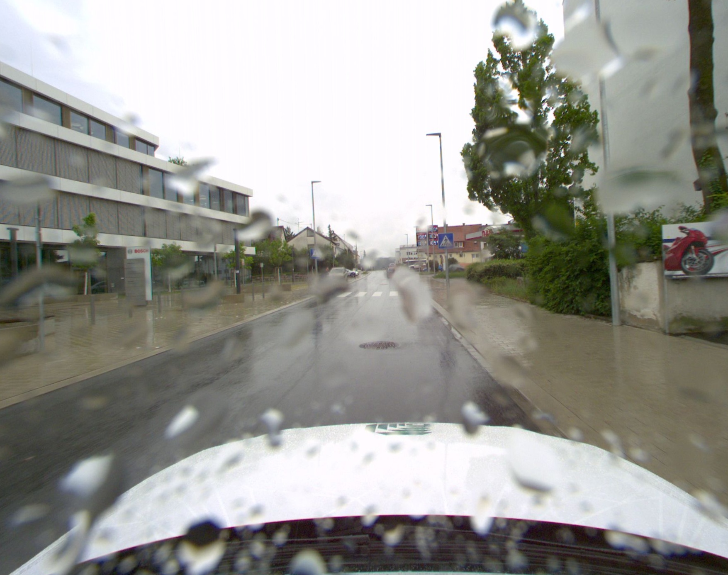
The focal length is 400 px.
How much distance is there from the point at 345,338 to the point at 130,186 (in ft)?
132

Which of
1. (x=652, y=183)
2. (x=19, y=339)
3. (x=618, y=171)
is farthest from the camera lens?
(x=618, y=171)

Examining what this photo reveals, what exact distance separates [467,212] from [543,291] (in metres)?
7.58

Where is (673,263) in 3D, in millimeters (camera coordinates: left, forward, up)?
(-5777, 7063, 445)

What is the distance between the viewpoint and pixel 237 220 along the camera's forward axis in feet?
184

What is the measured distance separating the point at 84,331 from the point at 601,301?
13.6 m

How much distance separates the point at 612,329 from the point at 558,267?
9.68 feet

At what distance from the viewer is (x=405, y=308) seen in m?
19.5

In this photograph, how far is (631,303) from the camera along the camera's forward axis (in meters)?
8.13

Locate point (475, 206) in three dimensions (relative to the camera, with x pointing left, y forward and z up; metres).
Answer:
(-5.36, 18.60, 3.80)

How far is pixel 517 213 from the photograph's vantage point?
801 inches

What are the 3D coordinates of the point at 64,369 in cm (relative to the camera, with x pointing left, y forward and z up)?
(475, 688, -127)

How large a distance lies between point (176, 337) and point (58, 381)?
3.97m

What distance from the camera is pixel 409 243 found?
1942cm

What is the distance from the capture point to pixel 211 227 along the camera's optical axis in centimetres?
5132

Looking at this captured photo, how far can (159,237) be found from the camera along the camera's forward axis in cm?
4401

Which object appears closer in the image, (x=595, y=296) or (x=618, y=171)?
(x=595, y=296)

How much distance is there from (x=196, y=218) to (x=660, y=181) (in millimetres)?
46135

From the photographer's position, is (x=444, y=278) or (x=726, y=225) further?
(x=444, y=278)

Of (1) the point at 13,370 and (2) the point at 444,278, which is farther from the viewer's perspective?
(2) the point at 444,278

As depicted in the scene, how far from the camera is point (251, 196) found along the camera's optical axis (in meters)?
59.5

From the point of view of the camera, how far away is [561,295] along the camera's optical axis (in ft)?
35.6

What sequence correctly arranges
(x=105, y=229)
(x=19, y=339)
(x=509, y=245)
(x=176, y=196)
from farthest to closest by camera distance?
(x=176, y=196)
(x=509, y=245)
(x=105, y=229)
(x=19, y=339)
